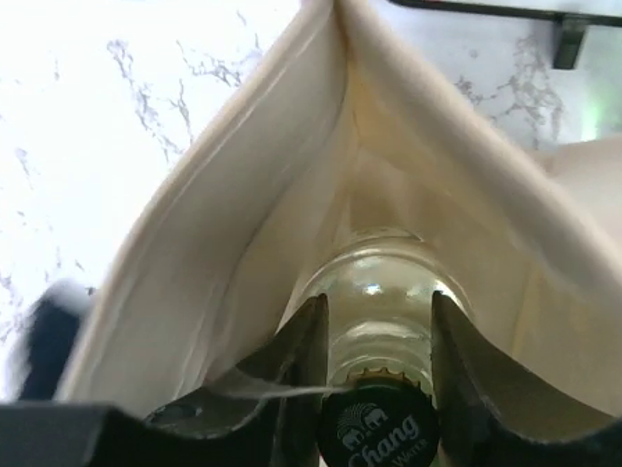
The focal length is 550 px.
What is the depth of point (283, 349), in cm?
10.3
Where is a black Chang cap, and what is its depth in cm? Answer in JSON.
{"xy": [376, 427], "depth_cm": 10.7}
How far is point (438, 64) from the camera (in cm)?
31.4
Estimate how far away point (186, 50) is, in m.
0.31
